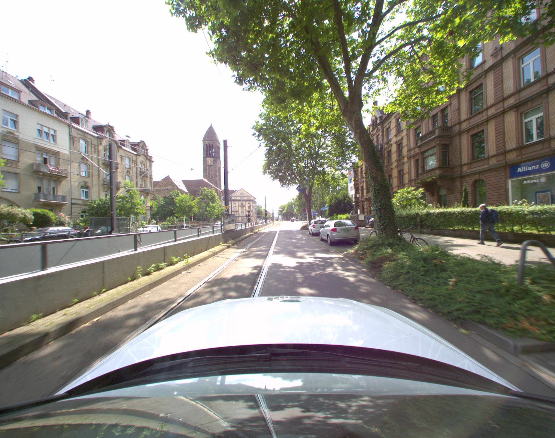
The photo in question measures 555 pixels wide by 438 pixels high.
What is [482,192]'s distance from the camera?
17.2 meters

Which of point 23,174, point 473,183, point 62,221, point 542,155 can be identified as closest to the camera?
point 542,155

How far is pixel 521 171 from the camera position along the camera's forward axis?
13797mm

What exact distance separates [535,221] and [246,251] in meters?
11.9

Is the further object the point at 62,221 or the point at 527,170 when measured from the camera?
the point at 62,221

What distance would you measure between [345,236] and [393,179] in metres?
22.8

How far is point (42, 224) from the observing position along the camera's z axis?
929 inches

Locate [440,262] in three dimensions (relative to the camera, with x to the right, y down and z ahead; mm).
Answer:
(3432, 961, 4481)

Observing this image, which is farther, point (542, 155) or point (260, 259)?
point (542, 155)

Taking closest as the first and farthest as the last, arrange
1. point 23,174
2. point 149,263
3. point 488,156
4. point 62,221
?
point 149,263 → point 488,156 → point 23,174 → point 62,221

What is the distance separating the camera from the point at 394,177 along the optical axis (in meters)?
29.4

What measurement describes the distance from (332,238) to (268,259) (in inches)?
197

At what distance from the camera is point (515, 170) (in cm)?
1415

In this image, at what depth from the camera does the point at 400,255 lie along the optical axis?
502cm

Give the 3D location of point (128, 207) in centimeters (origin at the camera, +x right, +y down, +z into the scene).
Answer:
(-2142, -142, 2908)

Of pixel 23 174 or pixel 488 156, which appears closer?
pixel 488 156

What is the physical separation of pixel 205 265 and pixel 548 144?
20.1m

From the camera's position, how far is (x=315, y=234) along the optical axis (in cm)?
2039

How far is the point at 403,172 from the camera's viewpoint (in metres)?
27.2

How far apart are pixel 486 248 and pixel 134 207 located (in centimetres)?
3470

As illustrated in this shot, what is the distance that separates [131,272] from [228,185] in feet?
33.1

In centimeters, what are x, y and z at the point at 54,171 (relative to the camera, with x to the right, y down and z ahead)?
(-3049, -609, 2787)

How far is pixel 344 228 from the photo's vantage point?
11414 millimetres
